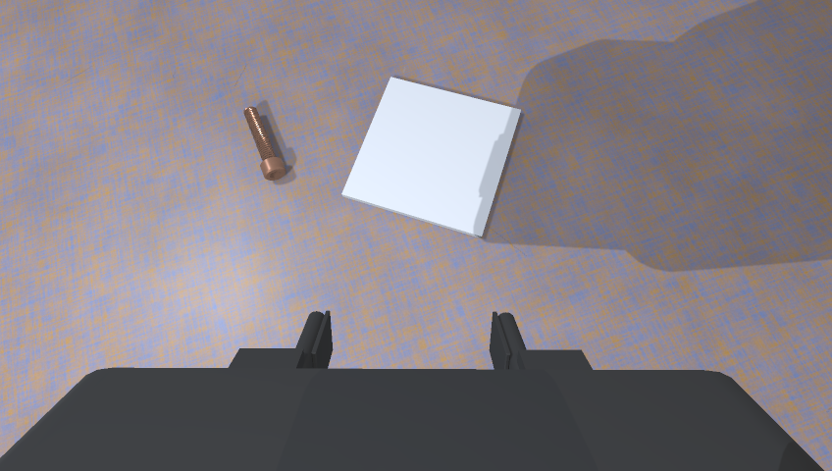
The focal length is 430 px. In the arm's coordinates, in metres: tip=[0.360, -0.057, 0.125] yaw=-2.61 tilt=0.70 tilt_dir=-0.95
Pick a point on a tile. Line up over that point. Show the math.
Tile: pixel (434, 156)
Spot straight below the gripper: (424, 347)
Gap right in the picture ≈ 0.006 m
Gap up in the picture ≈ 0.103 m
Picture right, in the arm's axes = (cos(yaw), sin(yaw)) = (cos(-2.61), sin(-2.61)) = (-0.862, -0.507)
Picture up, in the arm's axes = (-sin(yaw), cos(yaw)) = (0.507, -0.862)
Move = gap right × picture right + gap up × picture up = 0.006 × (-0.862, -0.507) + 0.103 × (0.507, -0.862) = (0.047, -0.092) m
Goal = tip + move = (0.360, -0.057) + (0.047, -0.092) = (0.407, -0.149) m
Length of the move = √(0.047² + (-0.092)²) = 0.103 m
Already lined up (within 0.02 m)? 0.103 ≥ 0.02, so no
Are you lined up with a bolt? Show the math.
Bolt: pixel (264, 146)
Spot straight below the gripper: (424, 347)
Gap right in the picture ≈ -0.089 m
Gap up in the picture ≈ 0.108 m
Picture right, in the arm's axes = (cos(yaw), sin(yaw)) = (cos(-2.61), sin(-2.61)) = (-0.862, -0.507)
Picture up, in the arm's axes = (-sin(yaw), cos(yaw)) = (0.507, -0.862)
Move = gap right × picture right + gap up × picture up = -0.089 × (-0.862, -0.507) + 0.108 × (0.507, -0.862) = (0.131, -0.048) m
Goal = tip + move = (0.360, -0.057) + (0.131, -0.048) = (0.491, -0.105) m
Length of the move = √(0.131² + (-0.048)²) = 0.140 m
Lined up (within 0.02 m)? 0.140 ≥ 0.02, so no
